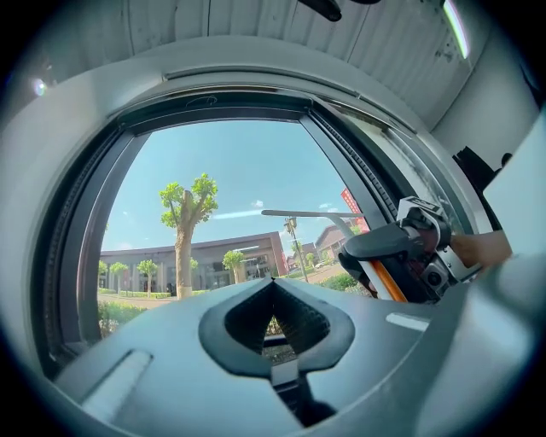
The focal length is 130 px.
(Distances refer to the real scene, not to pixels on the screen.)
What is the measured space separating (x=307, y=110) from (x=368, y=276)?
0.597 m

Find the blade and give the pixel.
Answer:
[311, 213]

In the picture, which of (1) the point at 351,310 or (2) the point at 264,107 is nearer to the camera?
(1) the point at 351,310

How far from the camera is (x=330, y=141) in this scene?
0.364 metres

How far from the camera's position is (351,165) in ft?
1.017

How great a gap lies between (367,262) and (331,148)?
0.377 metres

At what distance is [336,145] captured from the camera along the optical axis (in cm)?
34.7

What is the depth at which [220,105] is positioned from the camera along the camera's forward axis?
34.9 cm

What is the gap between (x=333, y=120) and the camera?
35.8cm

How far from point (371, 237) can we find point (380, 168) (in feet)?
0.861

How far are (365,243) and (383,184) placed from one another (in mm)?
231

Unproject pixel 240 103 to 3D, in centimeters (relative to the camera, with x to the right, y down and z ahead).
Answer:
(-11.4, -40.3, 36.8)

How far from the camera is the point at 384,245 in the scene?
107mm

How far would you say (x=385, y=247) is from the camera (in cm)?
10.6

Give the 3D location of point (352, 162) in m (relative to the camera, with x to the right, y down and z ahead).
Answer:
(0.224, -0.149, 0.308)

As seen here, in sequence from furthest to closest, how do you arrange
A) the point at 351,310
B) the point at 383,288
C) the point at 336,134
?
the point at 336,134, the point at 383,288, the point at 351,310

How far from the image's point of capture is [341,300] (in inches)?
2.44
